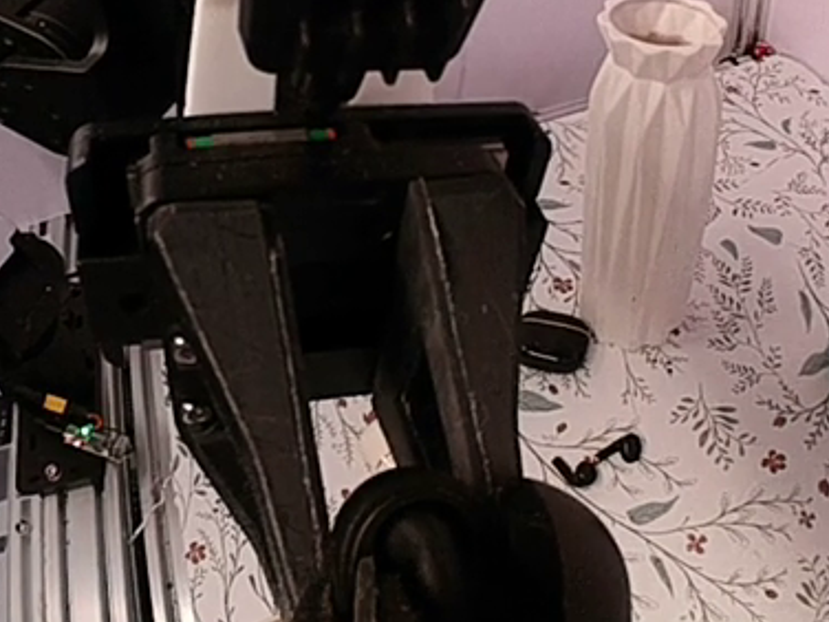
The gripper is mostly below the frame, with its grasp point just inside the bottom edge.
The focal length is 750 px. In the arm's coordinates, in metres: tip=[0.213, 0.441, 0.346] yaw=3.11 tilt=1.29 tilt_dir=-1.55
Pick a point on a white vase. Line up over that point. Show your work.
White vase: pixel (653, 109)
Going straight down, the gripper lands: below the image
Gap right in the image ≈ 0.143 m
Gap up in the image ≈ 0.278 m
Image right, in the arm's axes = (cos(yaw), sin(yaw)) = (cos(3.11), sin(3.11)) = (-1.000, 0.032)
Image up, in the arm's axes = (-sin(yaw), cos(yaw)) = (-0.032, -1.000)
Move = gap right × image right + gap up × image up = 0.143 × (-1.000, 0.032) + 0.278 × (-0.032, -1.000) = (-0.152, -0.273) m
Target = tip + move = (0.213, 0.441) + (-0.152, -0.273) = (0.061, 0.168) m
Length of the move = √((-0.152)² + (-0.273)²) = 0.312 m
Lined up to begin with (within 0.02 m)? 0.312 ≥ 0.02, so no
